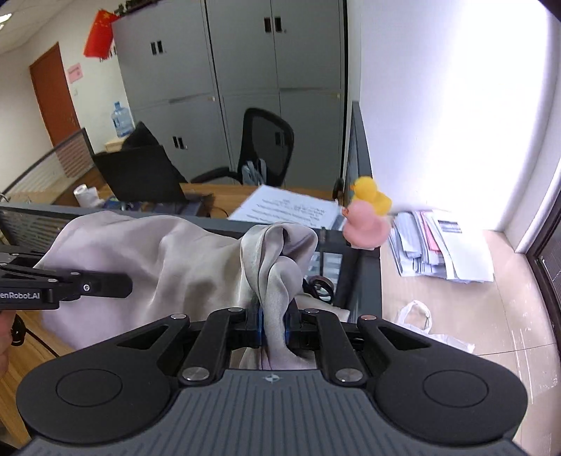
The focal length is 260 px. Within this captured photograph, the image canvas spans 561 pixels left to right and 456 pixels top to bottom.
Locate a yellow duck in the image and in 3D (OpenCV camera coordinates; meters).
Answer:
[371,193], at (0.124, -0.052, 0.303)

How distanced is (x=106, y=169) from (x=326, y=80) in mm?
1452

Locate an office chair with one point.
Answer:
(266,140)

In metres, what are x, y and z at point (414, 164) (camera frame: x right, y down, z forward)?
(0.549, -0.269, 0.870)

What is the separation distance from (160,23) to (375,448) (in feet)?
7.701

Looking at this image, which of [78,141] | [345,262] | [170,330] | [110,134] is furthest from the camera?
[110,134]

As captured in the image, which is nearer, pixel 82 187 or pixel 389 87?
pixel 389 87

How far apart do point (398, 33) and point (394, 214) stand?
28.56 inches

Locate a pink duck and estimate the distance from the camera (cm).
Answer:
[364,228], 26.8 cm

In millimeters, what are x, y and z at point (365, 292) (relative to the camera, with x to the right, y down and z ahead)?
(96, 56, 249)

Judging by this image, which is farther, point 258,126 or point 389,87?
point 258,126

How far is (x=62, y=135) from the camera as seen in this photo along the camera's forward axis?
280.2 centimetres

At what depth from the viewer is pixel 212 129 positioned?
6.585 ft

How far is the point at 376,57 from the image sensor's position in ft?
2.145

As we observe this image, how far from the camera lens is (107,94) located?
2.293 meters

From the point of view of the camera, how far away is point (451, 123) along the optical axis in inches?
28.17

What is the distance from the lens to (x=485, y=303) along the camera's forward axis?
2.177ft

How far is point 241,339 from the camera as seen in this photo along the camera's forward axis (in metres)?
0.091

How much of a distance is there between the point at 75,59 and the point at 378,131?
11.692 feet

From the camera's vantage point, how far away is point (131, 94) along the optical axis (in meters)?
1.919
